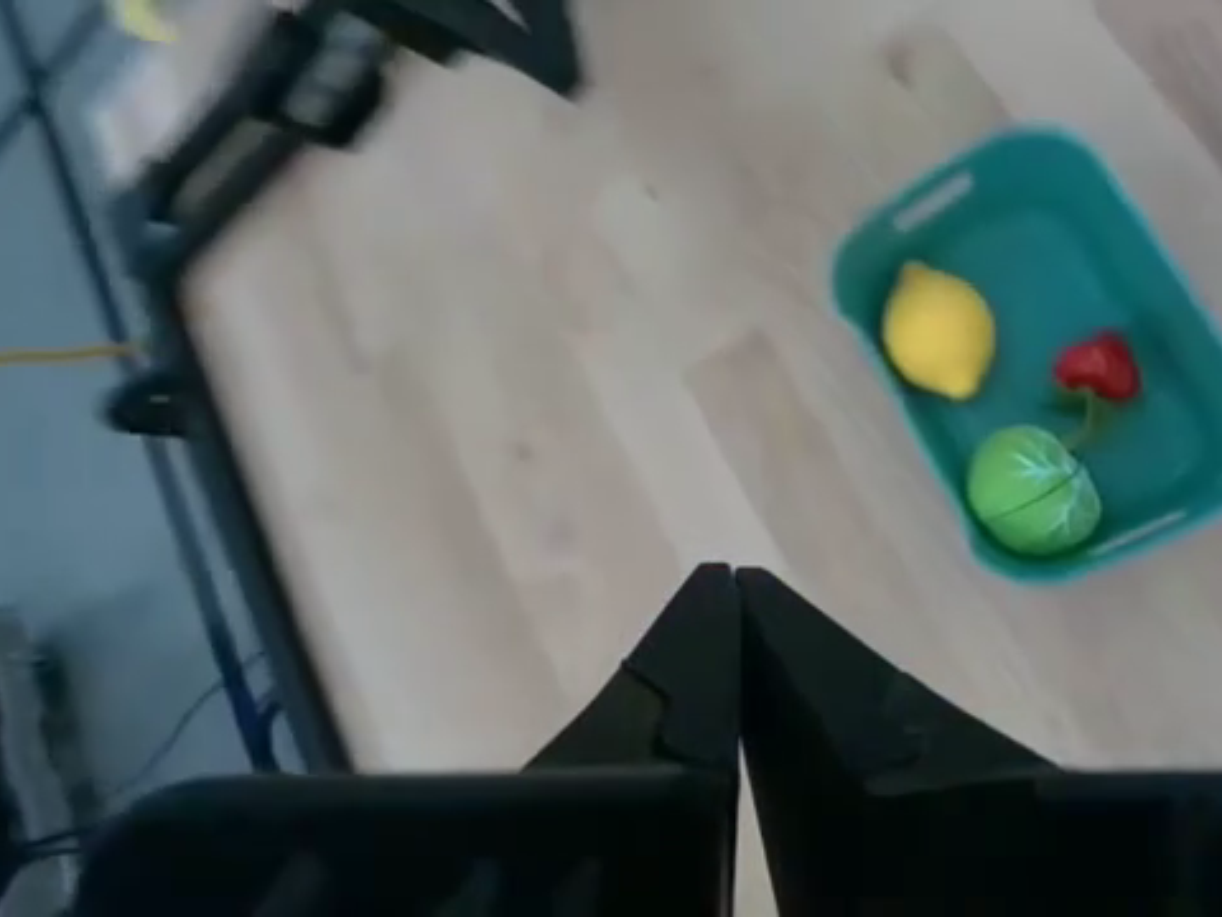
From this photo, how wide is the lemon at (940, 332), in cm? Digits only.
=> 4.6
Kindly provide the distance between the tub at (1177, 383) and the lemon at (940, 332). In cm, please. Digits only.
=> 9.2
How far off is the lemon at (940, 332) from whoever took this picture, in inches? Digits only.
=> 12.2
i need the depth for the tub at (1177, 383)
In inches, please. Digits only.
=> 12.2
